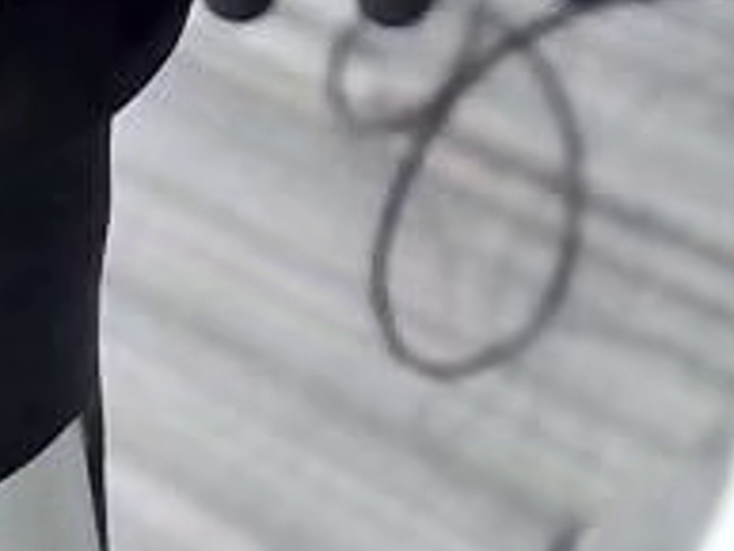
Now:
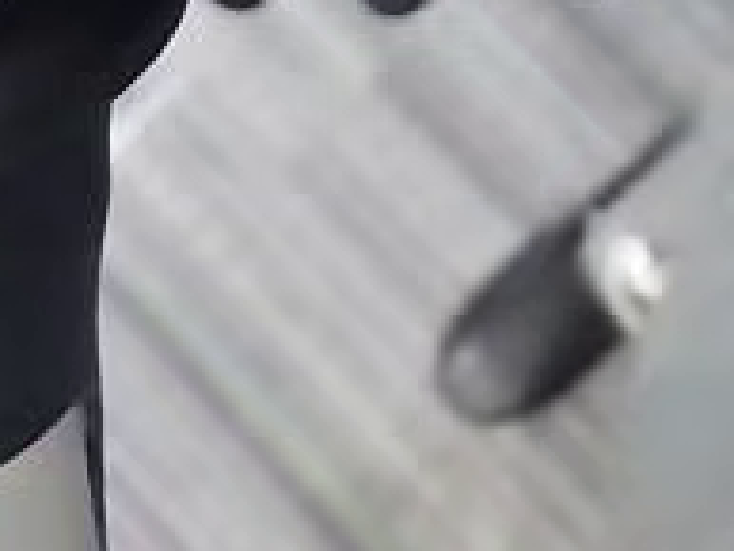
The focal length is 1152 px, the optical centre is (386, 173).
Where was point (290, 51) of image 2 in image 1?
out of view
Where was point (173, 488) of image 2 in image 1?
out of view
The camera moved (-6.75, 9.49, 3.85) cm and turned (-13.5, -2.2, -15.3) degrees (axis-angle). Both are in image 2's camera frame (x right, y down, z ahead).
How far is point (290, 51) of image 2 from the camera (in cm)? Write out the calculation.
Match in image 1: out of view, so can't triangulate
Depth: about 63.3 cm
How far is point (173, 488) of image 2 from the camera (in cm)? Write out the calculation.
Match in image 1: out of view, so can't triangulate
Depth: about 62.1 cm
